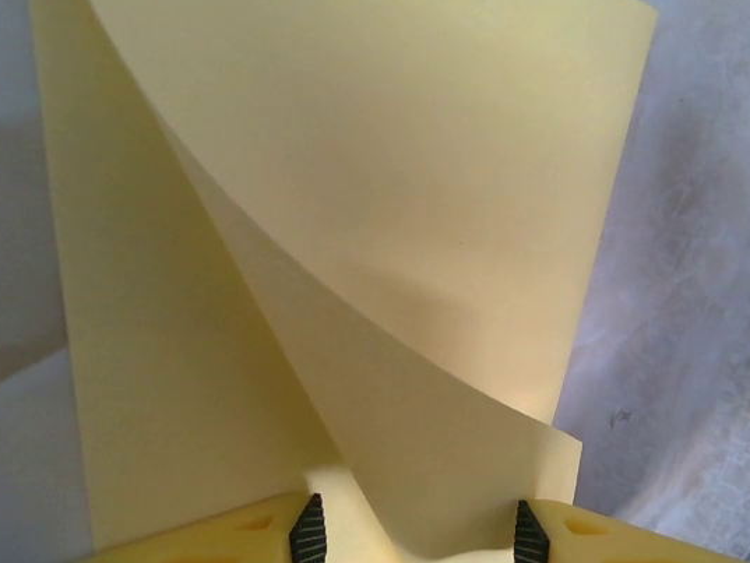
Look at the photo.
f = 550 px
Please find the distance between the paper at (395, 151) and the gripper's fingertips. Give it in cm. Round it. Say it as you would aloud.
Six centimetres
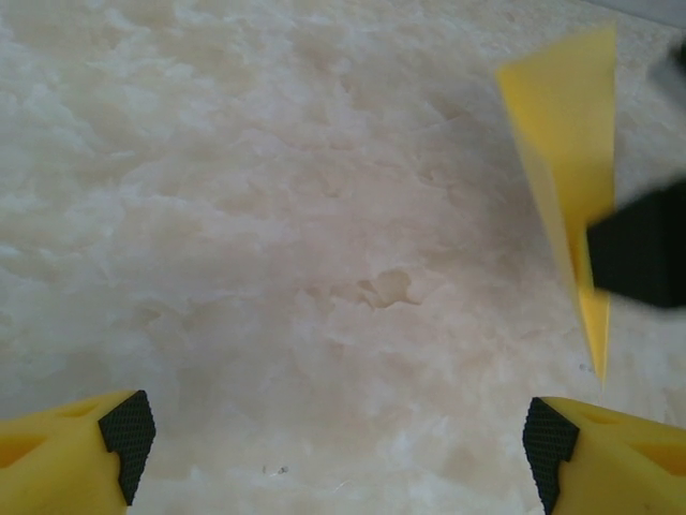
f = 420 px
Please find the distance between the yellow paper plane and the gripper's fingertips. Give it in cm. Round it. Say it as you would aloud.
Twenty-two centimetres
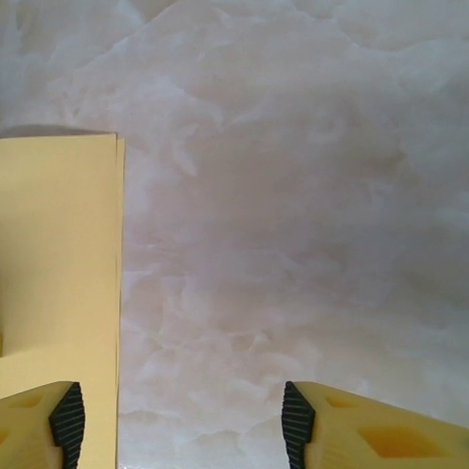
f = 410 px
Please find the distance between the yellow paper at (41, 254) and the gripper's fingertips. Give it in cm. Round it. Say it as you would aloud.
Fifteen centimetres
